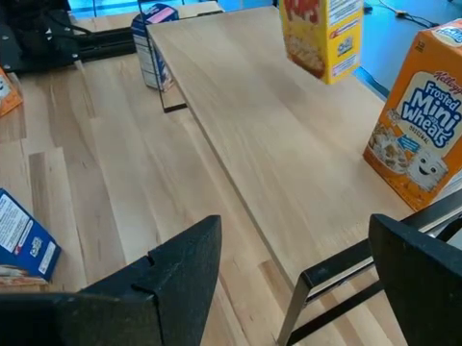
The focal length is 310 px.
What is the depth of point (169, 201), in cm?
41.6
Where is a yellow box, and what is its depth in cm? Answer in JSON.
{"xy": [322, 22], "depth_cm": 27.4}
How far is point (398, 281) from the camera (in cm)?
8.5
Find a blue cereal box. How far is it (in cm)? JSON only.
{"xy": [8, 250], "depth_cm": 27.5}
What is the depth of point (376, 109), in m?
0.335
